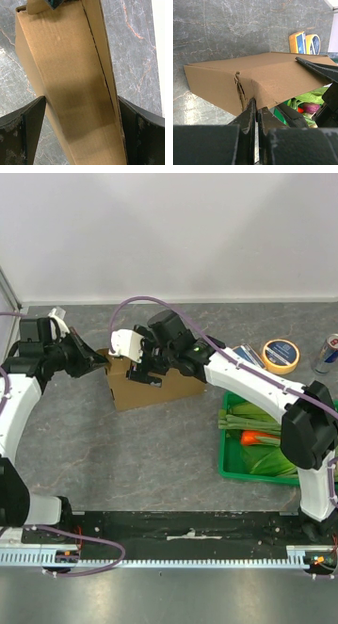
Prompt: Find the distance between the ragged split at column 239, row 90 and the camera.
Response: 15.4 centimetres

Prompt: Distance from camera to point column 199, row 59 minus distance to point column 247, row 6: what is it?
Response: -5.9 centimetres

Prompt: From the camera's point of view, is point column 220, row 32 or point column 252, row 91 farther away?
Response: Point column 220, row 32

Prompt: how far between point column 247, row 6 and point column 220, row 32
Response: 10.9 centimetres

